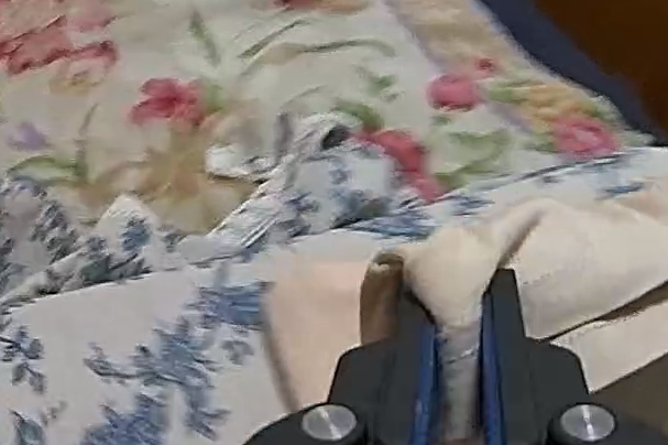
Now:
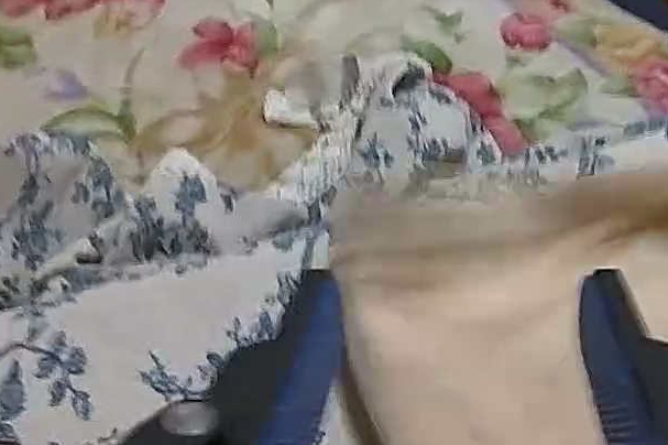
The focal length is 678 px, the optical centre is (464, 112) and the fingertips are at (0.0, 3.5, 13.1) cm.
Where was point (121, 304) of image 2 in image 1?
[76, 306]
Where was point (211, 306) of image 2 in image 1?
[152, 309]
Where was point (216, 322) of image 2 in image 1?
[149, 321]
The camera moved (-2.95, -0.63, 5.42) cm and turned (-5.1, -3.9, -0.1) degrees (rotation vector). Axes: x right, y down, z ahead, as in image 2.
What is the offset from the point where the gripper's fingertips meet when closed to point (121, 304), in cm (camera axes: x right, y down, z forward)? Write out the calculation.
Match in image 1: (76, 306)
Lens distortion: too large to triangulate
Depth ≈ 19.5 cm
Right of the camera ≈ -11.2 cm
Down from the camera ≈ 6.3 cm
Offset = (right, down, depth) − fingertips = (-11.2, 6.3, 19.5) − (0.0, 3.5, 13.1) = (-11.2, 2.8, 6.4) cm
Would the fingertips close on that exact spot? no
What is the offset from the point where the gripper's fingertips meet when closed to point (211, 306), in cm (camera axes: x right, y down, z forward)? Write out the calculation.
Match in image 1: (152, 309)
Lens distortion: too large to triangulate
Depth ≈ 20.4 cm
Right of the camera ≈ -8.2 cm
Down from the camera ≈ 6.3 cm
Offset = (right, down, depth) − fingertips = (-8.2, 6.3, 20.4) − (0.0, 3.5, 13.1) = (-8.2, 2.8, 7.3) cm
Would the fingertips close on that exact spot? no
